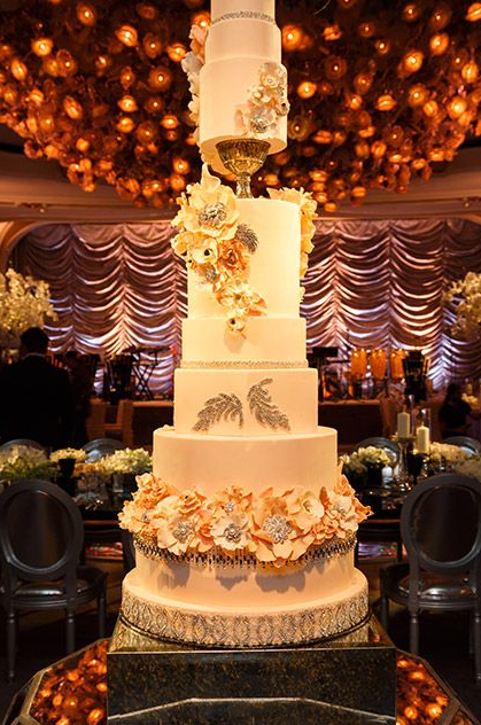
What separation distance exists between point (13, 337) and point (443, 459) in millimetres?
5917

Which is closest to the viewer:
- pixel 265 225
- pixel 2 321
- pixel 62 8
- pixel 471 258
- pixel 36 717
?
pixel 36 717

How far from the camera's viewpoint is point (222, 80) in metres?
2.37

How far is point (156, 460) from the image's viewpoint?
2481mm

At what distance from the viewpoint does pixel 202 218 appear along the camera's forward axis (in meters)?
2.29

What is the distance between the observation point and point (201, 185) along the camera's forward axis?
228 cm

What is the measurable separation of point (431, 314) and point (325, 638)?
13.6 meters

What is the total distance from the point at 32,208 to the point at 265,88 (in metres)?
10.3

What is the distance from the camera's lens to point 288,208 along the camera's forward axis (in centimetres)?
247

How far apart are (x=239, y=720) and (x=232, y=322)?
100 centimetres

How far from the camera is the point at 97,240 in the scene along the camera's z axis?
15.5 m

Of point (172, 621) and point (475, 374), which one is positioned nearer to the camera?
point (172, 621)

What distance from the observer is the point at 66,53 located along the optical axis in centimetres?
578

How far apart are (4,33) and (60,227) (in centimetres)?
963

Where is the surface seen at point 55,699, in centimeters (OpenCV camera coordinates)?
(-45, 82, 212)

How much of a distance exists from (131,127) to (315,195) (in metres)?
1.89

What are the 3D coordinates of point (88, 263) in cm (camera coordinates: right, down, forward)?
(-268, -176, 1547)

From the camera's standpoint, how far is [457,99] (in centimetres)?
605

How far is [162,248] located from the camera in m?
15.6

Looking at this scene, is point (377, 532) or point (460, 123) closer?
point (377, 532)

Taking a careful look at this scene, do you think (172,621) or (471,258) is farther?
(471,258)

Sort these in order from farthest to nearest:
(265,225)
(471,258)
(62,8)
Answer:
(471,258), (62,8), (265,225)

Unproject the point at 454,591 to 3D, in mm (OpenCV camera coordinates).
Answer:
(1110, 1190, 4509)
